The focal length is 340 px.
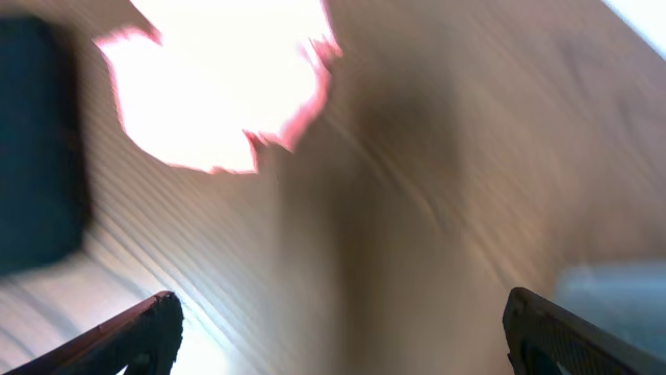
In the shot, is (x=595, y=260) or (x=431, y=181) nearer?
(x=431, y=181)

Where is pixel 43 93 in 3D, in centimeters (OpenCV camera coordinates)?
(-20.1, -6.5, 23.0)

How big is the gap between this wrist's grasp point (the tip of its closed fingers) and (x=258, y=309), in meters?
0.180

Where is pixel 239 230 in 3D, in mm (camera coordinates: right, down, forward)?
(-74, 33, 263)

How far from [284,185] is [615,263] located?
33.3 cm

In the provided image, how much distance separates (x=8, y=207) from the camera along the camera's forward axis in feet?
0.685

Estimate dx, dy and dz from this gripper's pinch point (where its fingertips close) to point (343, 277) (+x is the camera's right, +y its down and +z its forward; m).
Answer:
(0.008, 0.039, 0.178)

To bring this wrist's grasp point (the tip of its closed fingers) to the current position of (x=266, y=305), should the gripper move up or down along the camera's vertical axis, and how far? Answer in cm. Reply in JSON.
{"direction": "down", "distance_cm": 5.6}

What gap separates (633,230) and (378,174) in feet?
0.913

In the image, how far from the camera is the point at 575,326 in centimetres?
6.9

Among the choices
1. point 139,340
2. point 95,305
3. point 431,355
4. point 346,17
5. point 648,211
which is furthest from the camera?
point 648,211

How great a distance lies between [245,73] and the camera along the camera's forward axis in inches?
9.51

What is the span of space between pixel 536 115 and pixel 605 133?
86mm

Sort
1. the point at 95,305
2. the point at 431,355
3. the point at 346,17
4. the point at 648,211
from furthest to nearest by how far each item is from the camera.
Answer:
the point at 648,211, the point at 346,17, the point at 431,355, the point at 95,305

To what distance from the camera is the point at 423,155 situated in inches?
12.11

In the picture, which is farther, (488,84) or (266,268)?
(488,84)

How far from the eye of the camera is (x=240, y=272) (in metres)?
0.258

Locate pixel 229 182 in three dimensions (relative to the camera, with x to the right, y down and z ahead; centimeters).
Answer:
(-8.4, -0.4, 26.8)

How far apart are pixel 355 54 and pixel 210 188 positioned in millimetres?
175

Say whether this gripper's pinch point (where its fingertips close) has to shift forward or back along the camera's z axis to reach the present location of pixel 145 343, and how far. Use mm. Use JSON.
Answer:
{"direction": "back", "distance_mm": 17}

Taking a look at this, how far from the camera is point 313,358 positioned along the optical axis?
258 mm

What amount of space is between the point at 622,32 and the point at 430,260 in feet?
1.189

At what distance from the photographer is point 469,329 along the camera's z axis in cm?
28.8

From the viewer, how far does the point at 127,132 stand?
0.257 metres

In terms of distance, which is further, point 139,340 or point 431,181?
point 431,181

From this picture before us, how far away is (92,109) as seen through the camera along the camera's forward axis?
255mm

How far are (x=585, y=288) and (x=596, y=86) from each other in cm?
21.6
